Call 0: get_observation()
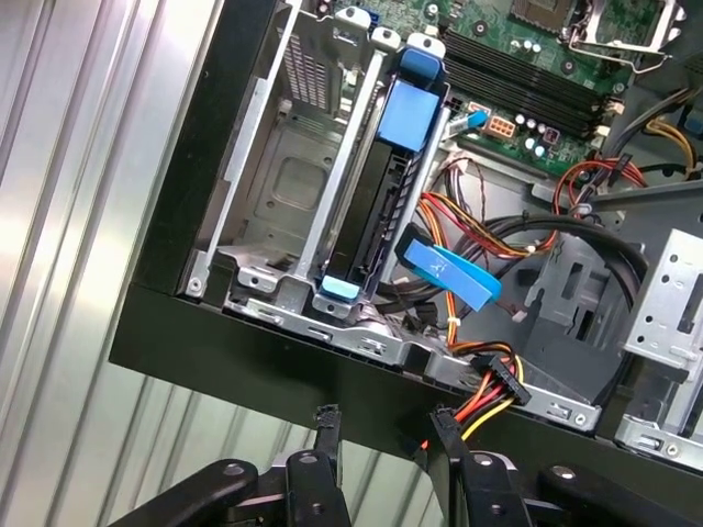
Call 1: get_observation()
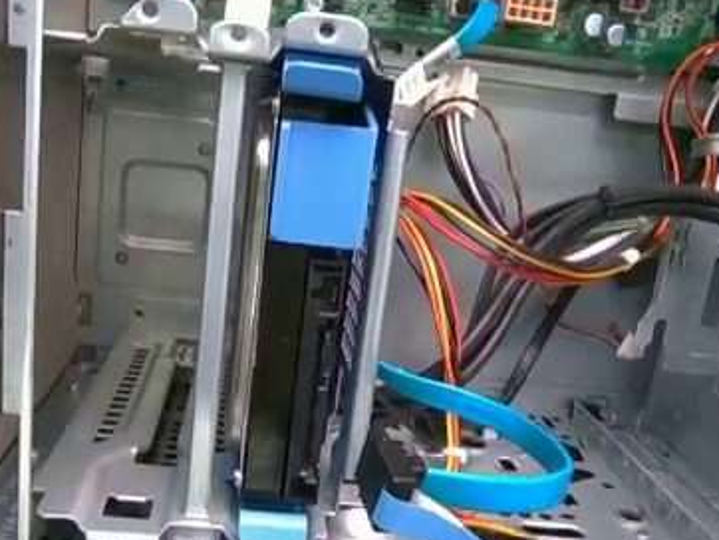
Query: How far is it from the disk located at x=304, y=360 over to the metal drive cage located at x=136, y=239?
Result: Around 16.7 cm.
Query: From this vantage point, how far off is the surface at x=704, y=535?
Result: Around 24.9 cm.
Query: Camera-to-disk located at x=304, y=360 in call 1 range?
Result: Around 18.8 cm.
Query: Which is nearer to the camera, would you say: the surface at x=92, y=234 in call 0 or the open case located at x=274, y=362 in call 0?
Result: The open case located at x=274, y=362 in call 0.
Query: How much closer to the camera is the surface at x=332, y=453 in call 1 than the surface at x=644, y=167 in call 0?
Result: 15.6 cm.
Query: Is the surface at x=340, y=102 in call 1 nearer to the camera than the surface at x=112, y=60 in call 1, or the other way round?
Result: The surface at x=340, y=102 in call 1.
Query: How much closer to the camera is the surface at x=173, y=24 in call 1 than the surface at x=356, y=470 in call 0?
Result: 20.8 cm.
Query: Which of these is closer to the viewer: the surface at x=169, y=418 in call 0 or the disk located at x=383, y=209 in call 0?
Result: The disk located at x=383, y=209 in call 0.
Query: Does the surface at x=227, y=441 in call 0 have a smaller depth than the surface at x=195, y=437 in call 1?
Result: No.
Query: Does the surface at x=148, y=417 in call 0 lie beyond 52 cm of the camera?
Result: No.
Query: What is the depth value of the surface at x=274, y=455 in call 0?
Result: Around 36.3 cm.
